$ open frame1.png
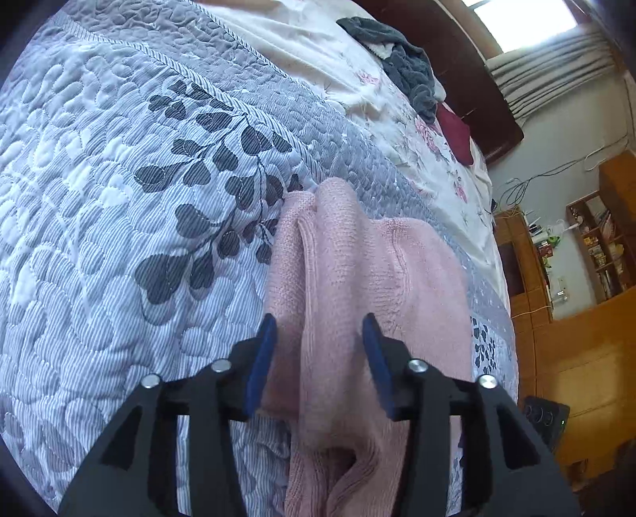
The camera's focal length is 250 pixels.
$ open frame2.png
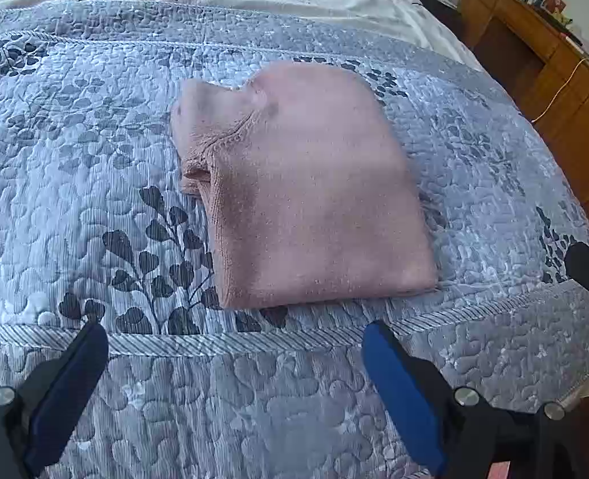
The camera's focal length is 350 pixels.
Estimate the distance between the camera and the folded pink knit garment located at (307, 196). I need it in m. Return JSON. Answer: {"value_m": 0.302}
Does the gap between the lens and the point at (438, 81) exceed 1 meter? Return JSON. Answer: {"value": false}
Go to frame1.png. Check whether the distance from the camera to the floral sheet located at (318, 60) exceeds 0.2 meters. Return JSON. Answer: {"value": true}
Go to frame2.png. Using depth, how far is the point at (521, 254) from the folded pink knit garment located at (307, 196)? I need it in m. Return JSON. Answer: {"value_m": 0.350}
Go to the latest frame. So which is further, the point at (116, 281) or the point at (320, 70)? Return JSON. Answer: {"value": "point at (320, 70)"}
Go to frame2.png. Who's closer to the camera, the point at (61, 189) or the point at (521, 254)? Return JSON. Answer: {"value": "point at (61, 189)"}
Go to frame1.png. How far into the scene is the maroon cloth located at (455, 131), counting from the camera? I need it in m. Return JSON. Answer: {"value_m": 0.968}
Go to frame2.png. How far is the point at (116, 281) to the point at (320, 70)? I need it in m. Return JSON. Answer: {"value_m": 0.318}
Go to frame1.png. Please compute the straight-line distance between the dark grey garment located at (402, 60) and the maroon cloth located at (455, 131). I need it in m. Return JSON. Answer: {"value_m": 0.481}
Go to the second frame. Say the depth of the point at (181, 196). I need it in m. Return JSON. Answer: {"value_m": 0.332}
